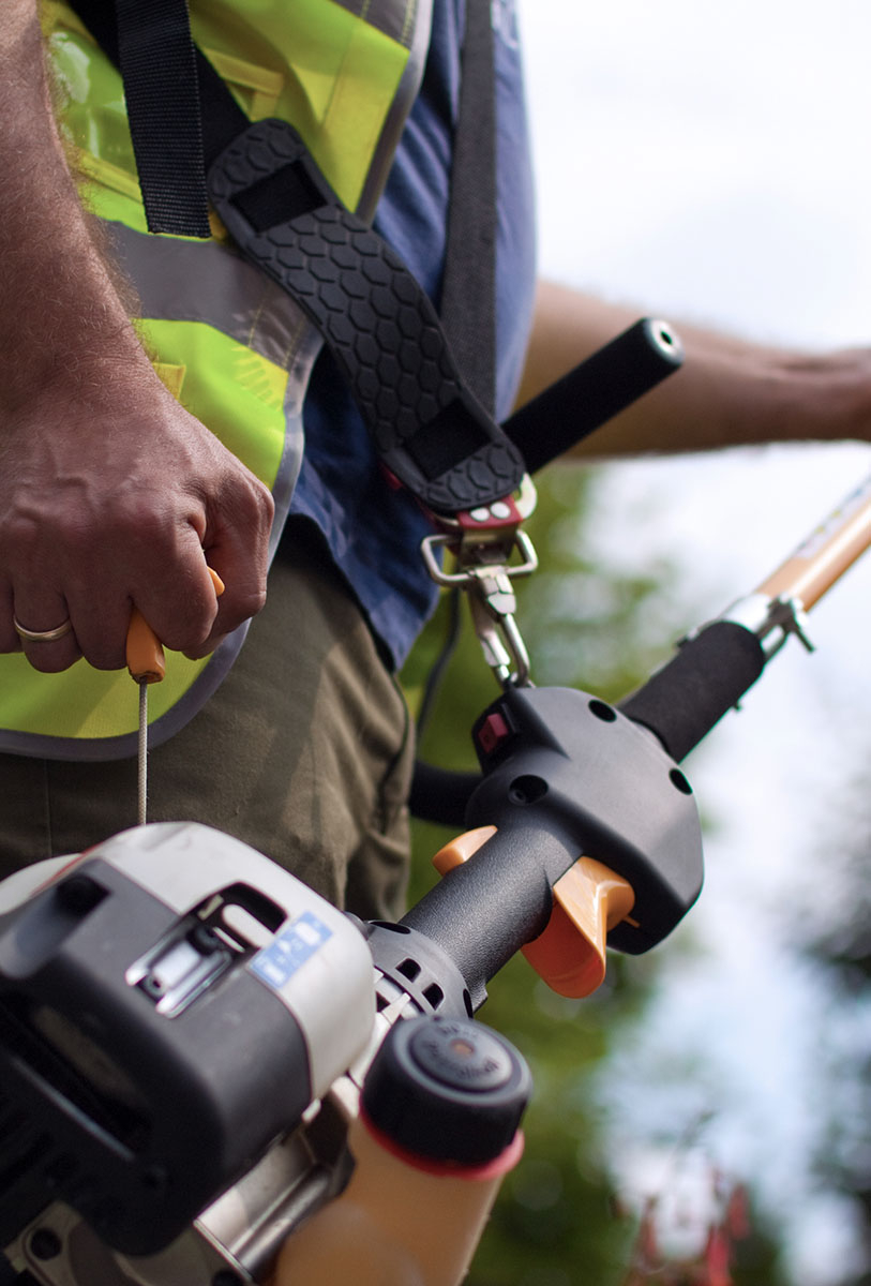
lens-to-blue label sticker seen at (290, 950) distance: 61 cm
